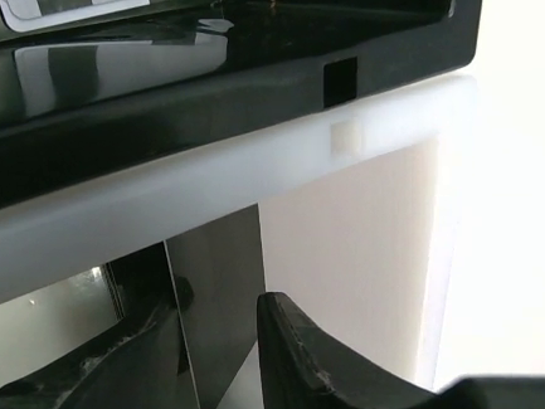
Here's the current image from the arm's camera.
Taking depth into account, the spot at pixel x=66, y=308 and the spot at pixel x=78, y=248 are 9.6 centimeters apart.
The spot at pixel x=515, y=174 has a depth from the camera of 28.5 centimeters.
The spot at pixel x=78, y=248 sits 6.8 centimeters from the camera.
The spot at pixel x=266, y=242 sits 17.2 centimeters from the camera.
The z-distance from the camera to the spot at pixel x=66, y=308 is 15.1 centimeters.
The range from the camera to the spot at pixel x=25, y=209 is 6.2 centimeters.
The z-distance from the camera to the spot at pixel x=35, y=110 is 6.4 centimeters.
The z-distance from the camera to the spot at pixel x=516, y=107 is 26.2 centimeters.
